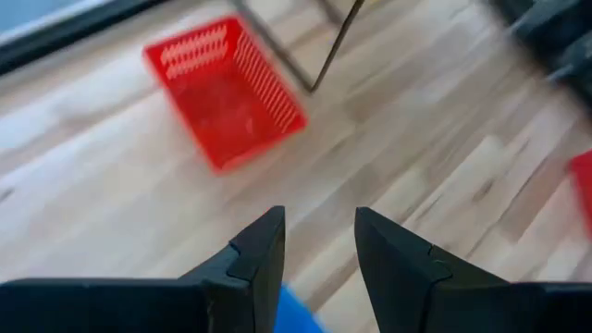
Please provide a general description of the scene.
The view looks down on a light wooden surface, with two black gripper fingers at the bottom of the frame. A red slotted basket stands in the upper left, near a thin dark metal frame. A blue object is partly visible beneath the gripper, and a red item and some dark, blurred objects appear at the right side.
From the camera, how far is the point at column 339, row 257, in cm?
35.4
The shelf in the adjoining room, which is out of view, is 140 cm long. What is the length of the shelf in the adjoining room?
The shelf in the adjoining room is 140 cm long.
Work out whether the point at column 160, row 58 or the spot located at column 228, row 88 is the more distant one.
spot located at column 228, row 88
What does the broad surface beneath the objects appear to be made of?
Light-coloured wood.
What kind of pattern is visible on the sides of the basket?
The sides of the basket have rows of narrow slots.
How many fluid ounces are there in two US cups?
16 US fluid ounces.
